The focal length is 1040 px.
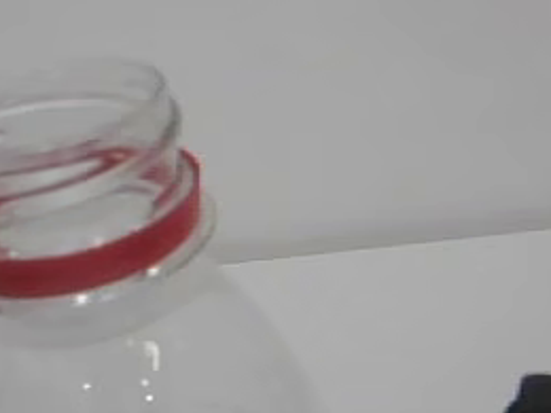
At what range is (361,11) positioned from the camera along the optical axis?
45.9 centimetres

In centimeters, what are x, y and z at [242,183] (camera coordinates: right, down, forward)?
(-1.6, -1.1, 50.0)

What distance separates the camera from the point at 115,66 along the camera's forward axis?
0.466m

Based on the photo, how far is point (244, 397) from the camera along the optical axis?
411mm

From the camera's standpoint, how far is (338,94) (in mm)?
478

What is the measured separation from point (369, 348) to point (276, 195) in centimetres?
10.6

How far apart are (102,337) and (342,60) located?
0.165 metres

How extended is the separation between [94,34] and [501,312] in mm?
213

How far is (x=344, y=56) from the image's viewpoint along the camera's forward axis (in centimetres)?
46.9

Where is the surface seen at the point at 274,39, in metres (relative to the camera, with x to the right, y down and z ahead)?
(-0.001, -0.075, 0.463)

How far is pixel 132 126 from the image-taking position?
477 mm

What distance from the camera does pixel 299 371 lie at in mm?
421

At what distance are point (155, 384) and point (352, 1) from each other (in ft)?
0.608

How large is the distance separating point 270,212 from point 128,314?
8.7 cm

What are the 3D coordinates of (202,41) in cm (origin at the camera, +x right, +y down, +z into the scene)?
(-3.3, -7.4, 46.2)

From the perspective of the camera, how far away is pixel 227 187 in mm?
501

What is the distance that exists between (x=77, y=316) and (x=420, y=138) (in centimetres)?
18.0

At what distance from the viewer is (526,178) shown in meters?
0.507
